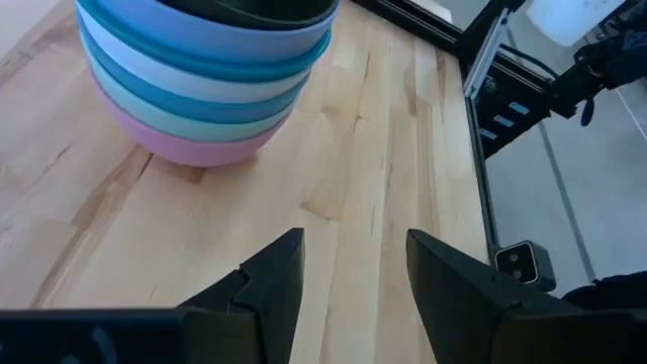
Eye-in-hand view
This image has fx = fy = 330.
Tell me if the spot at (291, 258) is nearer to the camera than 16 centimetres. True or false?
true
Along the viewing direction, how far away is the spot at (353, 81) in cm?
43.8
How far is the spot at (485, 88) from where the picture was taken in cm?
63.5
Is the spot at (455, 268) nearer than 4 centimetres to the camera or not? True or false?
false
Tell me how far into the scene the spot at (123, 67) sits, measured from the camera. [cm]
17.0
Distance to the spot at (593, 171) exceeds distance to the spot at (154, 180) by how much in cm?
215.5
